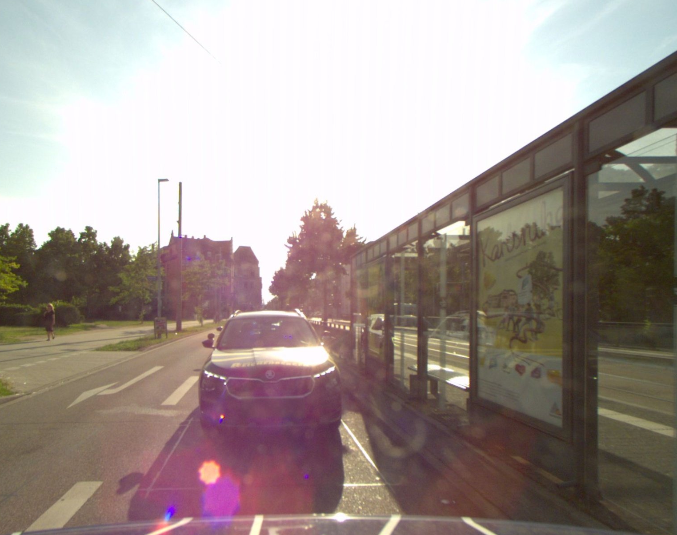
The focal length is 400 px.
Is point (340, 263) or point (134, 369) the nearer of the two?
point (134, 369)

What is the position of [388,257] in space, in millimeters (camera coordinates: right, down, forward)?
(741, -127, 7027)

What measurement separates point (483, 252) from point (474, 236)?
8.0 inches

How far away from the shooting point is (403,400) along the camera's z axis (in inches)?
263

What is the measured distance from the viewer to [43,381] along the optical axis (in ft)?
27.1

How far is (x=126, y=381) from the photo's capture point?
885cm

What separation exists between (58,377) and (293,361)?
25.4 feet

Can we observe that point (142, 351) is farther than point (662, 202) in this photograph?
Yes

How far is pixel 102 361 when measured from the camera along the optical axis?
12.0 meters

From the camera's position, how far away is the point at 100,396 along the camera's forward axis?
7.11 m

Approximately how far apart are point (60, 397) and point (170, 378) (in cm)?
269

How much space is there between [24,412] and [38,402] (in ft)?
2.79

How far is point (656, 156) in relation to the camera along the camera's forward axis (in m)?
2.64

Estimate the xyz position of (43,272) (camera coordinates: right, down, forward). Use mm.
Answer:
(-34540, 342, 41943)

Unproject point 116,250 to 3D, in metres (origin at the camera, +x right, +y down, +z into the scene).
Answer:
(-33.15, -2.66, 55.72)

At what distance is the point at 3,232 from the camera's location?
45135mm

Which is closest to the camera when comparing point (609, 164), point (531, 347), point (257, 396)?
point (609, 164)

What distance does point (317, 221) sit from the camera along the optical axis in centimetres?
1705

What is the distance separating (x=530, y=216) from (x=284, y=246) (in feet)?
45.0

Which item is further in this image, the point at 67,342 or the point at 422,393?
the point at 67,342

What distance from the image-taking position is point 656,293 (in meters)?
25.9

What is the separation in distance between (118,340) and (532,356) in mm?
20632

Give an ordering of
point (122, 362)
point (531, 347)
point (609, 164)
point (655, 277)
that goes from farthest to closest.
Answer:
point (655, 277) → point (122, 362) → point (531, 347) → point (609, 164)
